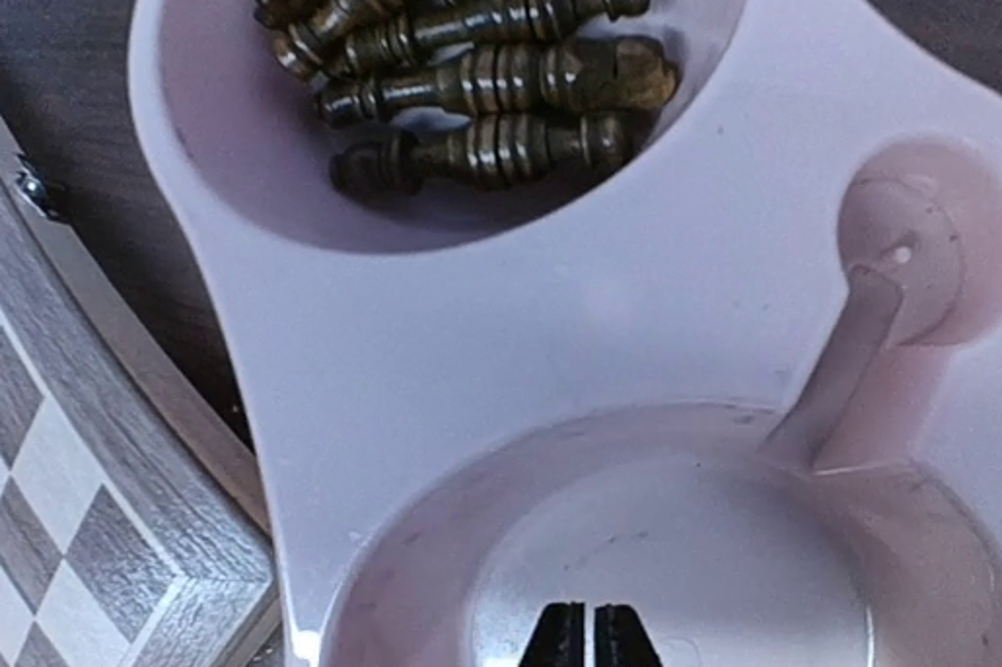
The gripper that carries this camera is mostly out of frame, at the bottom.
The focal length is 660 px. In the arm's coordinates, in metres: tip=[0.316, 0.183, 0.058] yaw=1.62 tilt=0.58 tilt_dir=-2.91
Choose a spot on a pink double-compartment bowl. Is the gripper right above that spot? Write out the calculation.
Pink double-compartment bowl: at (726, 393)
Where the gripper would land: (610, 568)
Gap right in the image ~ 0.021 m
Gap up in the image ~ 0.038 m
Image right, in the arm's axes = (cos(yaw), sin(yaw)) = (cos(1.62), sin(1.62)) = (-0.049, 0.999)
Image up, in the arm's axes = (-sin(yaw), cos(yaw)) = (-0.999, -0.049)
Move = gap right * image right + gap up * image up = 0.021 * (-0.049, 0.999) + 0.038 * (-0.999, -0.049) = (-0.039, 0.019) m
Target = tip + move = (0.316, 0.183) + (-0.039, 0.019) = (0.277, 0.202) m
Length of the move = sqrt((-0.039)**2 + 0.019**2) = 0.043 m
Lined up (within 0.02 m)? 0.043 >= 0.02, so no
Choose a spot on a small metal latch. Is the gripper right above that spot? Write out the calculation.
Small metal latch: at (43, 195)
Where the gripper would land: (610, 568)
Gap right in the image ~ -0.173 m
Gap up in the image ~ 0.094 m
Image right, in the arm's axes = (cos(yaw), sin(yaw)) = (cos(1.62), sin(1.62)) = (-0.049, 0.999)
Image up, in the arm's axes = (-sin(yaw), cos(yaw)) = (-0.999, -0.049)
Move = gap right * image right + gap up * image up = -0.173 * (-0.049, 0.999) + 0.094 * (-0.999, -0.049) = (-0.085, -0.177) m
Target = tip + move = (0.316, 0.183) + (-0.085, -0.177) = (0.231, 0.006) m
Length of the move = sqrt((-0.085)**2 + (-0.177)**2) = 0.196 m
Lined up (within 0.02 m)? 0.196 >= 0.02, so no
